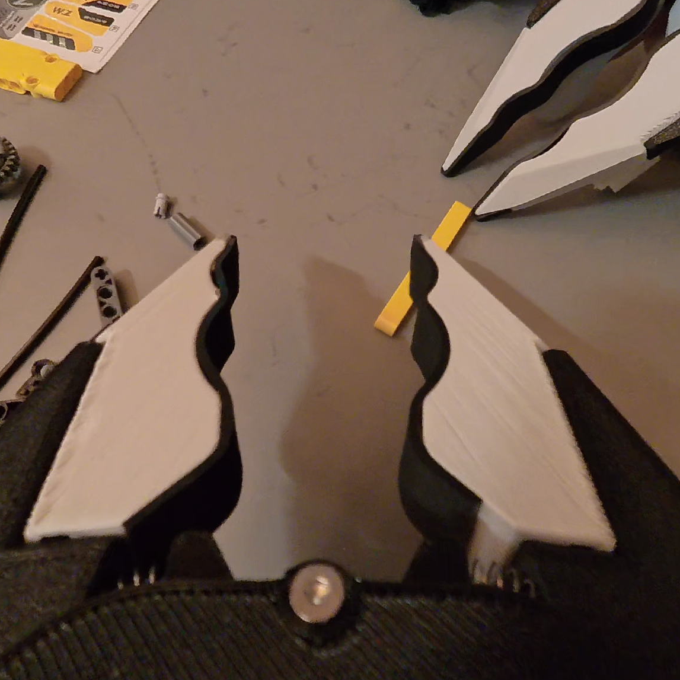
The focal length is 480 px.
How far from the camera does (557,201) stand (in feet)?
0.713

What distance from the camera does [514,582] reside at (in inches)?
2.67

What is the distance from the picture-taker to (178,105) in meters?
0.220

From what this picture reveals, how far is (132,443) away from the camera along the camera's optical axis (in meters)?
0.074

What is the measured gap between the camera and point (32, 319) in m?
0.174

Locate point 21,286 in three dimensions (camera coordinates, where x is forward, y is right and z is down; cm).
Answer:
(17.9, -12.3, -2.3)

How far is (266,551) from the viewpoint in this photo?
15.6cm

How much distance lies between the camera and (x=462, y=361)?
9.1cm

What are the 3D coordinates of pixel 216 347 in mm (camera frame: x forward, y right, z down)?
(102, -27, 1)

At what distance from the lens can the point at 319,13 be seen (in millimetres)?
254

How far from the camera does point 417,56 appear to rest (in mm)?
247

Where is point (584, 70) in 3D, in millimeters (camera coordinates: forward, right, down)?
(200, 107, -120)
